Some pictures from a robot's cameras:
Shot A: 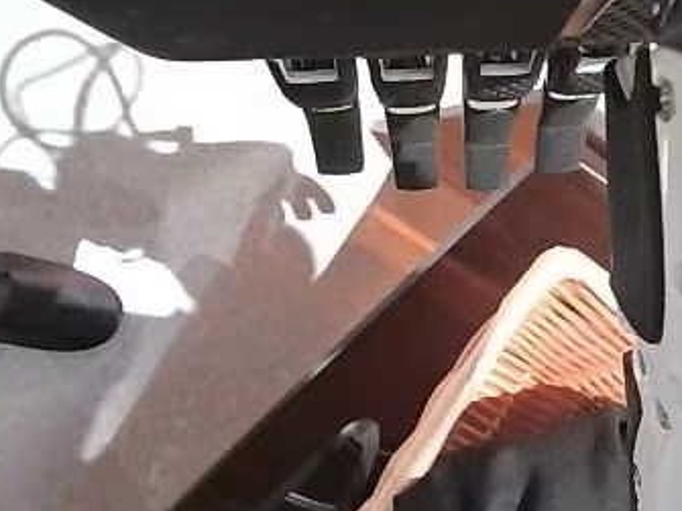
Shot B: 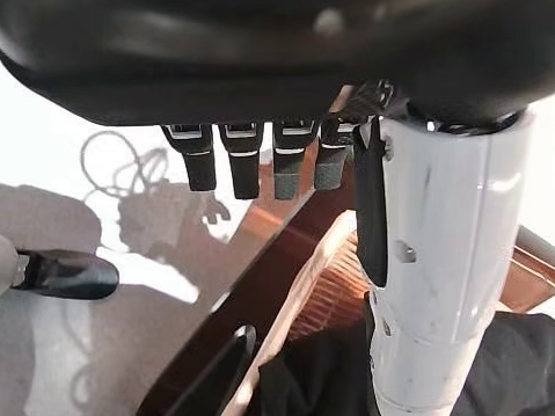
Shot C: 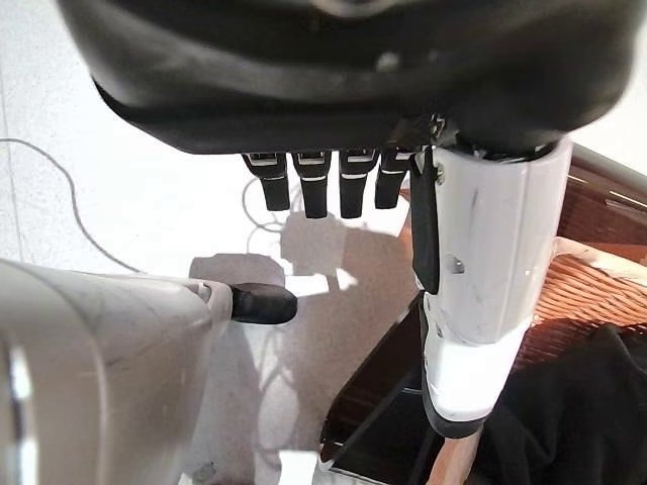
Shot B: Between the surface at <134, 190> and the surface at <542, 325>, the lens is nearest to the surface at <542, 325>.
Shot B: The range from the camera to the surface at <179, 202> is 22.7 inches.
